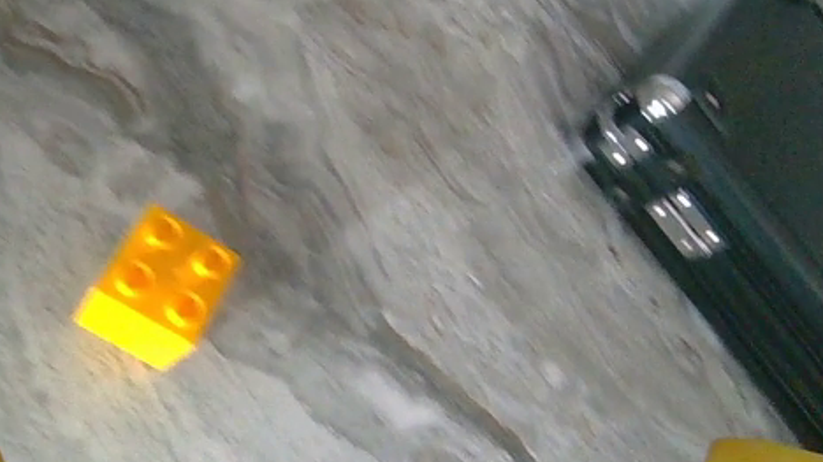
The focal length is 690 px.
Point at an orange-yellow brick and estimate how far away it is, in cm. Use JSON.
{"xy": [153, 301], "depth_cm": 19.1}
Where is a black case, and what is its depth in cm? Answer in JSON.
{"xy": [741, 150], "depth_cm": 31.6}
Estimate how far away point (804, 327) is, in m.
0.32
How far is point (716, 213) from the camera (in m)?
0.32
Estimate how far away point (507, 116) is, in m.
0.35
